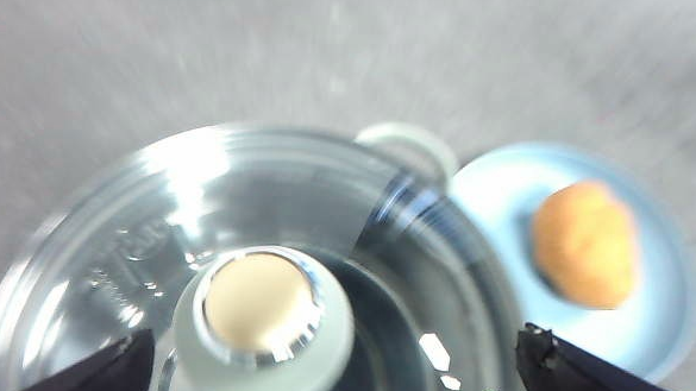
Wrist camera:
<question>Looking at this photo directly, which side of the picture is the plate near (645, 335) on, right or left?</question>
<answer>Right.</answer>
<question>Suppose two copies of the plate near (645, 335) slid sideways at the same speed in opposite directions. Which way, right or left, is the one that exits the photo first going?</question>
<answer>Right.</answer>
